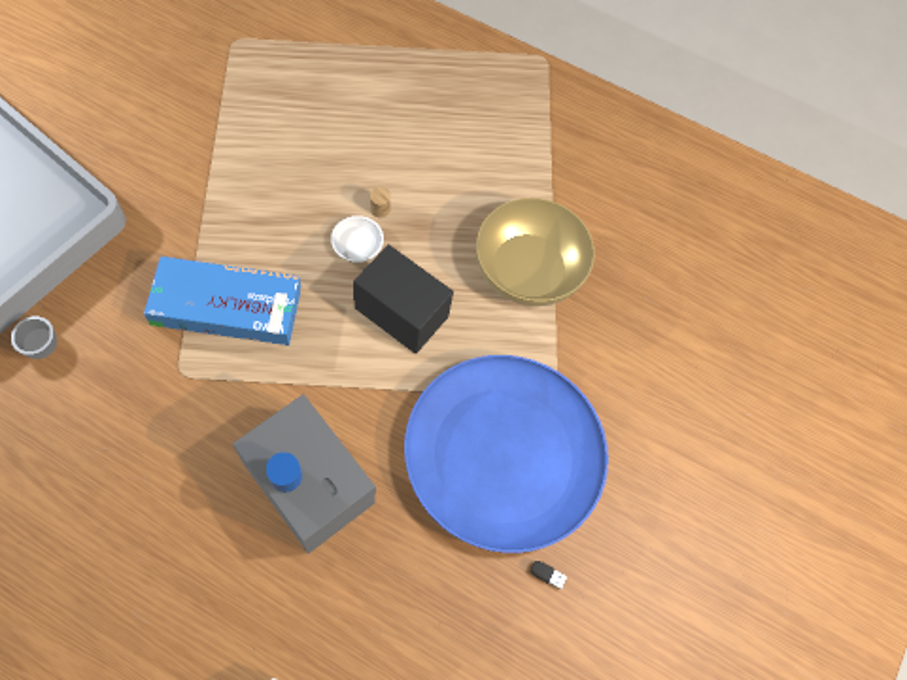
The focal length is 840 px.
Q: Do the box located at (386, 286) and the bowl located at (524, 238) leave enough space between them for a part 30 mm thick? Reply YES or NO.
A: YES
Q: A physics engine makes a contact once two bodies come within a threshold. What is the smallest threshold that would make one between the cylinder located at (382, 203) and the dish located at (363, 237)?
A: approx. 11 mm
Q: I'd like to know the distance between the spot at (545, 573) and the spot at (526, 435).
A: approx. 127 mm
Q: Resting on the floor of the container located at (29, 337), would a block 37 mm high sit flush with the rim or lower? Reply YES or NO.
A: NO
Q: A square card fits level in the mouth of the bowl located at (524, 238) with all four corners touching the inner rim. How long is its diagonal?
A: approx. 113 mm
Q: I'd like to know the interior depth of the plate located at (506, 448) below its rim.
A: approx. 18 mm
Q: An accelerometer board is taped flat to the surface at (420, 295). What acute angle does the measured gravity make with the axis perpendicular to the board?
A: approx. 0°
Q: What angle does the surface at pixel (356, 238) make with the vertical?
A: approx. 90°
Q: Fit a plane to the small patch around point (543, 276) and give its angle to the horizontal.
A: approx. 0°
